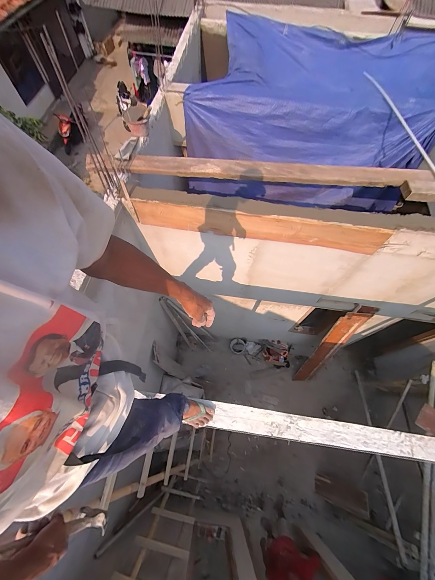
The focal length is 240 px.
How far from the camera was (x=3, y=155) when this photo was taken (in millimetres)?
183

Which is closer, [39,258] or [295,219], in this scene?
[39,258]

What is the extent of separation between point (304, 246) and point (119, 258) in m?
1.844

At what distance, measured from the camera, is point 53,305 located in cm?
23.1

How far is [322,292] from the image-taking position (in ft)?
8.714

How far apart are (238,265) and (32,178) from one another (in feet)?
7.523

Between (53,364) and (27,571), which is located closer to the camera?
(53,364)

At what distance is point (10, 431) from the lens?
0.211 metres

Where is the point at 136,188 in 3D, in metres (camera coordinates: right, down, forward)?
(-0.612, -0.764, 1.805)

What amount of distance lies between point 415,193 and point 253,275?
1.443 metres

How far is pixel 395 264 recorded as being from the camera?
6.799 feet

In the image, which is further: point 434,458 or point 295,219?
point 295,219

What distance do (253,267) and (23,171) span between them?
7.605 feet

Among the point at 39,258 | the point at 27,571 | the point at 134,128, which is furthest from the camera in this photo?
the point at 134,128

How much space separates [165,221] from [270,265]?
1.091m

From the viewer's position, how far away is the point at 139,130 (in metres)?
2.133

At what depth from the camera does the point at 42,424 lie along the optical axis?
24.4 cm

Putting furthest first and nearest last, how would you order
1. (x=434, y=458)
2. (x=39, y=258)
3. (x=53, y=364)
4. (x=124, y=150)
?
(x=124, y=150)
(x=434, y=458)
(x=53, y=364)
(x=39, y=258)

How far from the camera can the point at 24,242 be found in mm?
209

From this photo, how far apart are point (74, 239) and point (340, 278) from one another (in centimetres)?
255.2

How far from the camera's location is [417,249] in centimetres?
184.3

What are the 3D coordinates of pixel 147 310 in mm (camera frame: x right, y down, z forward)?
(-810, 241, 2744)

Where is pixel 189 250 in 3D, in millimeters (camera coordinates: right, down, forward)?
(-263, -368, 2221)
